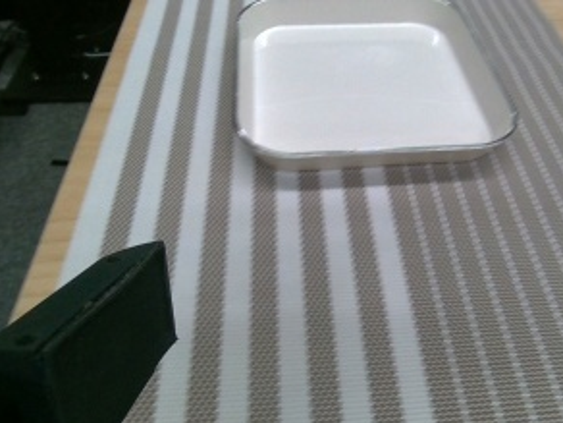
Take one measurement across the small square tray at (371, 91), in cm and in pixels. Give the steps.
Physical size: about 15.1 cm
Edge pixels: (238, 84), (500, 84)
Apparent size = 500 - 238 = 262 px
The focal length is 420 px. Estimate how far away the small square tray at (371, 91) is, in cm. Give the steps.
Distance from the camera = focal length * physical size / apparent size = 420 * 15.1 / 262 = 24.2 cm
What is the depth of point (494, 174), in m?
0.224
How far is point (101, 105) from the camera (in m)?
0.241
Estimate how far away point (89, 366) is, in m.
0.061
